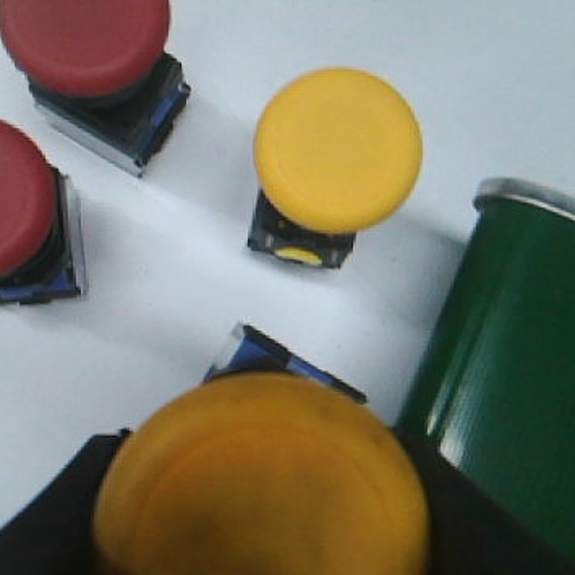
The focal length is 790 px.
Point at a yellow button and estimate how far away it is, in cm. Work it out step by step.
Position in the image: (337, 138)
Edges: (255, 150), (421, 150)
Size in pixels = 421 − 255 = 166 px
Physical size ≈ 3.8 cm
Depth = focal length × physical size ÷ size in pixels = 790 × 3.8 ÷ 166 = 18.1 cm
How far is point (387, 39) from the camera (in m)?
0.258
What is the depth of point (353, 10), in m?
0.259
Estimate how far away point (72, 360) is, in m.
0.243
